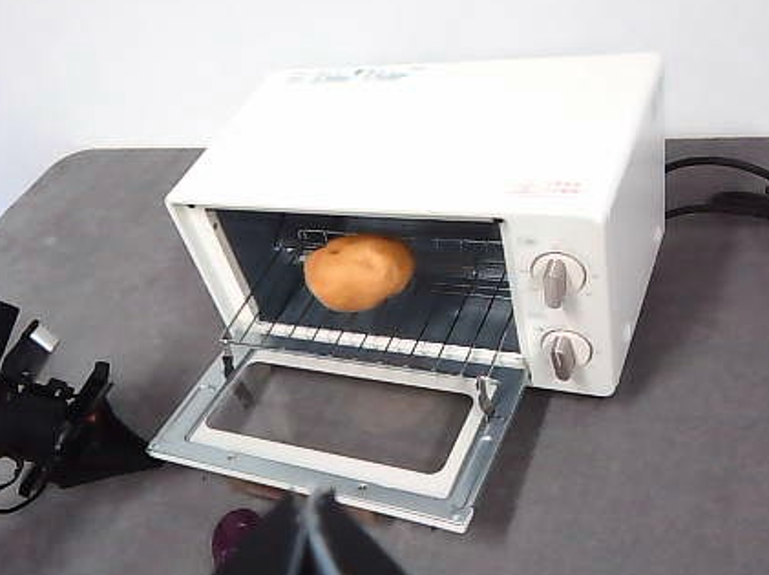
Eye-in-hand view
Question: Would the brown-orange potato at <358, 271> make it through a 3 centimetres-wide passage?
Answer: Nope

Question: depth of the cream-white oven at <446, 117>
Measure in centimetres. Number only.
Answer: 64.7

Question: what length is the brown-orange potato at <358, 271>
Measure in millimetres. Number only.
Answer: 91

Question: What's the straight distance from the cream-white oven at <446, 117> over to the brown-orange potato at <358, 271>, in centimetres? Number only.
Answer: 13.8

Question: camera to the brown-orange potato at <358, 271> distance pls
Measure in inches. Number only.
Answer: 26.2

